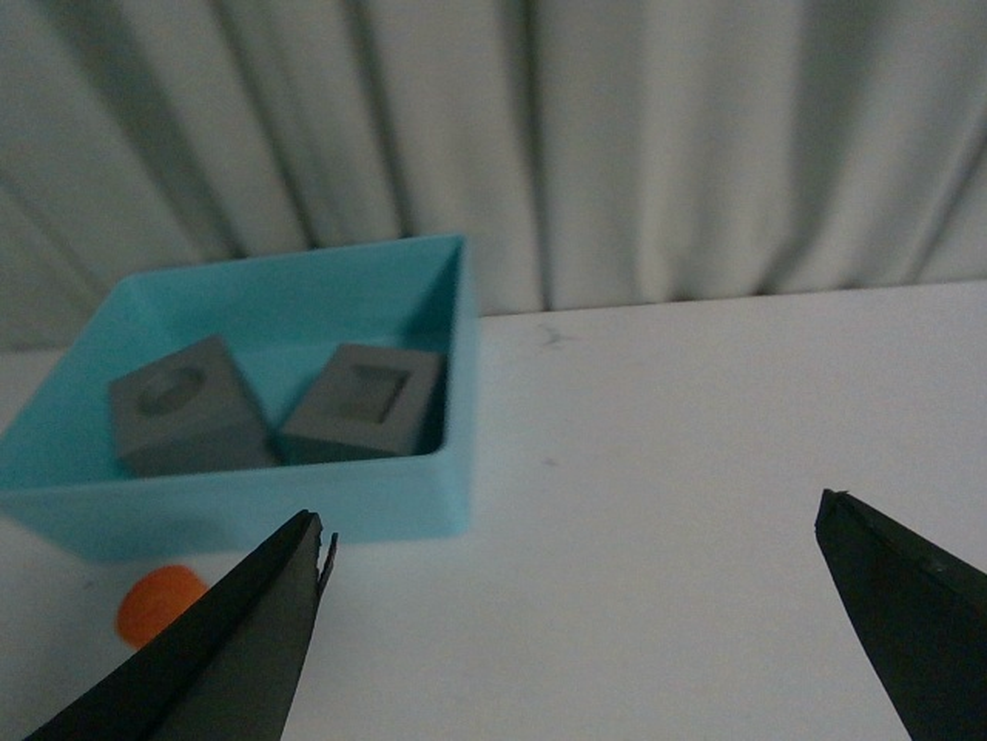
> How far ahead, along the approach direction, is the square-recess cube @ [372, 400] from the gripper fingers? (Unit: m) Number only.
0.277
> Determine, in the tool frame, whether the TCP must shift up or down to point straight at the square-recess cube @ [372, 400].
down
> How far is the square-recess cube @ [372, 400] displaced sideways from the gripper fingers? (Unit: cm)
left: 9.2
